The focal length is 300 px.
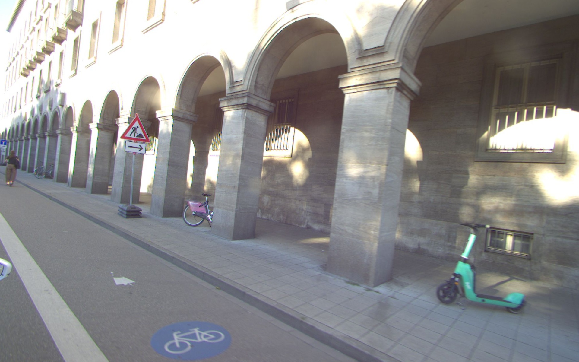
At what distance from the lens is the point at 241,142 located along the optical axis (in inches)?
279

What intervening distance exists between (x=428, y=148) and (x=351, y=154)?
3.54 m

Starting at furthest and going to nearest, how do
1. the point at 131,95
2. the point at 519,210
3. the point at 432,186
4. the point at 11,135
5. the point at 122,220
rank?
the point at 11,135, the point at 131,95, the point at 122,220, the point at 432,186, the point at 519,210

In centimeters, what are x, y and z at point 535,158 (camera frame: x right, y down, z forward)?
(508, -62, 617)

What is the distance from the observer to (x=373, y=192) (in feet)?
15.8

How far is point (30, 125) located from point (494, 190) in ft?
121

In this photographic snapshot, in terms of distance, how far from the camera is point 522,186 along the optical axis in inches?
247

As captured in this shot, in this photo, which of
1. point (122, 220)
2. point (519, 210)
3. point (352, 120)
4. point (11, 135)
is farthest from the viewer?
point (11, 135)

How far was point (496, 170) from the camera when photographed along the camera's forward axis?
662 cm

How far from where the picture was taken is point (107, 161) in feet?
48.2

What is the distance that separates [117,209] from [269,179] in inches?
212

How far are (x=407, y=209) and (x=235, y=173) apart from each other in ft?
14.9

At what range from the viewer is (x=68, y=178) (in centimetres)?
1715

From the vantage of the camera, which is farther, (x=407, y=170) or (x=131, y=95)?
(x=131, y=95)

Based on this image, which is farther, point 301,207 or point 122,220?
point 301,207

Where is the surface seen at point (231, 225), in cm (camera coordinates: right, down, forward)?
(-143, 85, 712)

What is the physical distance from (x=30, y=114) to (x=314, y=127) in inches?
1194

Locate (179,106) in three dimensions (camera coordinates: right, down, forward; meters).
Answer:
(-3.56, -2.55, 9.53)

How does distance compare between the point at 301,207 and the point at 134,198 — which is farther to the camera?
the point at 134,198

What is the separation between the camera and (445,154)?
732 centimetres

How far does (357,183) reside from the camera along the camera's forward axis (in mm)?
5008

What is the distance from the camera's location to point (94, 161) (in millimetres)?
14296

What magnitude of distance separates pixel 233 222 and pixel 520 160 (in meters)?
6.41
